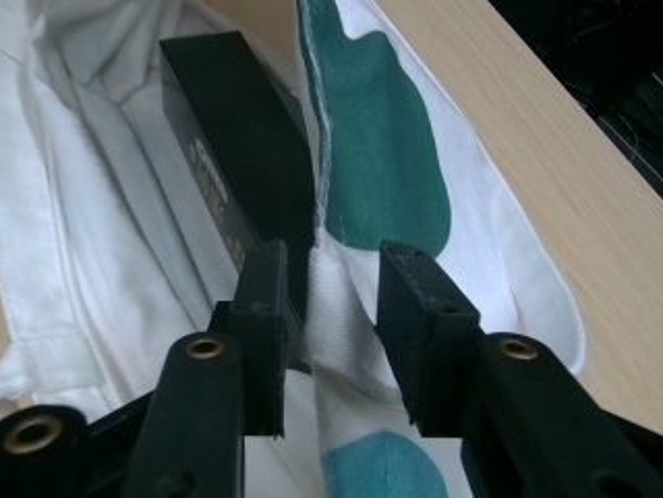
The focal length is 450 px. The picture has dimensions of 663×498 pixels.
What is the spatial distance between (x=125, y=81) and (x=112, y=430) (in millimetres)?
268

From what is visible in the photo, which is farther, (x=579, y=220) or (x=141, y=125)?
(x=579, y=220)

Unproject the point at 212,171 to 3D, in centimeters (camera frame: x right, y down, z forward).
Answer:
(-6.1, -3.9, 22.4)

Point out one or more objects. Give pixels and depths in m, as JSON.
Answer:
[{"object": "black box", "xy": [243, 156], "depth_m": 0.216}]

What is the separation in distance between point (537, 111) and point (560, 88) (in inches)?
2.46

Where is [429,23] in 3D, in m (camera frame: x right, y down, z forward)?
(0.095, -0.220, 0.449)

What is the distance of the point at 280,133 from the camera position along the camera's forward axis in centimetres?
22.8

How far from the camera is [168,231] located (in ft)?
0.721

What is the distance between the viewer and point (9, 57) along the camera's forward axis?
20.5 centimetres

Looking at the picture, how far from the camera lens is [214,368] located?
6.5 centimetres

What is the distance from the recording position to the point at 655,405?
0.309 m

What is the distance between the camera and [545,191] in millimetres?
380

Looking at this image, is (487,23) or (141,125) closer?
(141,125)

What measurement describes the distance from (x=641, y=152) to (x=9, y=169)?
2.100 metres

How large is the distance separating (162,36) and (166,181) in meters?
0.099

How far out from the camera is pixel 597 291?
343mm

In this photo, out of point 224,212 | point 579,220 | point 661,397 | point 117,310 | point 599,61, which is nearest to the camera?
point 117,310

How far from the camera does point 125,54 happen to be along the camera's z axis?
0.270m
